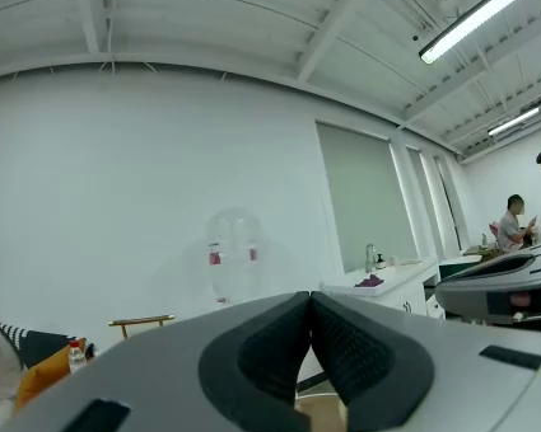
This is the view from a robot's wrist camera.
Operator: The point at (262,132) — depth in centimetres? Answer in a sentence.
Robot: The point at (262,132) is at a depth of 163 centimetres.
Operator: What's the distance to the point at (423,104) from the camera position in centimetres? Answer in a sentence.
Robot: The point at (423,104) is at a depth of 194 centimetres.
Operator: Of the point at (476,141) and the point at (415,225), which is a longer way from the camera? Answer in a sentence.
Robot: From the camera's viewpoint, the farther of the point at (476,141) and the point at (415,225) is the point at (476,141).
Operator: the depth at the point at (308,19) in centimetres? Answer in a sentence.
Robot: The point at (308,19) sits 115 centimetres from the camera.
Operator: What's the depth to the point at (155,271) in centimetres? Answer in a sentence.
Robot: The picture puts the point at (155,271) at a depth of 116 centimetres.
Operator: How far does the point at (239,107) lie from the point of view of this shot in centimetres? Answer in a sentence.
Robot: From the lens, the point at (239,107) is about 162 centimetres away.
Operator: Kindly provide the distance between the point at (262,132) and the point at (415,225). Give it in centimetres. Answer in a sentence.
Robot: As the crow flies, the point at (262,132) to the point at (415,225) is 231 centimetres.
